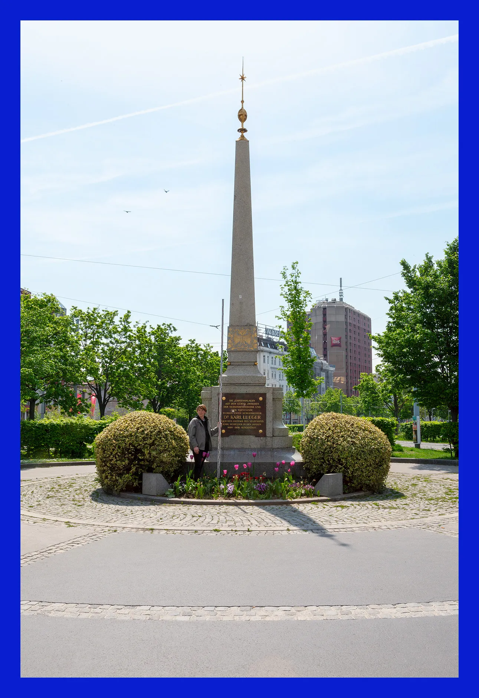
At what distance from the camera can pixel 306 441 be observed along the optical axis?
11.9 meters

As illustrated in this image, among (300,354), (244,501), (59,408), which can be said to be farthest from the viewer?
(59,408)

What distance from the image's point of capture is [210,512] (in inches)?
367

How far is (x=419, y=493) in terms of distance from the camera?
11.9 m

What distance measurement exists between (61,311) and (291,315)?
48.7 feet

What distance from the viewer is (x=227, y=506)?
33.1ft

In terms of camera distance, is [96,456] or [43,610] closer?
[43,610]

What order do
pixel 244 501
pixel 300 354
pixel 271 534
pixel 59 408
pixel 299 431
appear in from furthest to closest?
pixel 59 408
pixel 299 431
pixel 300 354
pixel 244 501
pixel 271 534

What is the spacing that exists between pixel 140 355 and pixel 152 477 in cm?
2453

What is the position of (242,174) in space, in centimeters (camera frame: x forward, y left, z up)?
(1468, -8, 480)

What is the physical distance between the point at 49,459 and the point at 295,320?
15.7 meters

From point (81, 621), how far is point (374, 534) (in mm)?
4629

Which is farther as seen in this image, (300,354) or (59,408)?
(59,408)

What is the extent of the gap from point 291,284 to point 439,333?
10.9 metres

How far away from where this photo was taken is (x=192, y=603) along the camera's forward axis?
4.89m

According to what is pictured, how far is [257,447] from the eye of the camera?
12.8 m

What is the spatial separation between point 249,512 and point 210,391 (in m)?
4.47

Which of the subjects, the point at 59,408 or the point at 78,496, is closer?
the point at 78,496

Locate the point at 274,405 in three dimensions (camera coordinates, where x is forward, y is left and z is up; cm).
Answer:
(1319, -86, -140)

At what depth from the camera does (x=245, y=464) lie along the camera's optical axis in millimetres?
11914

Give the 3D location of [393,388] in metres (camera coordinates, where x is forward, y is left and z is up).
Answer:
(23.59, -6.80, -1.75)

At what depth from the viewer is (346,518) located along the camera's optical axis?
8.88m

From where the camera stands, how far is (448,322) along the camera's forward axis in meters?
21.7
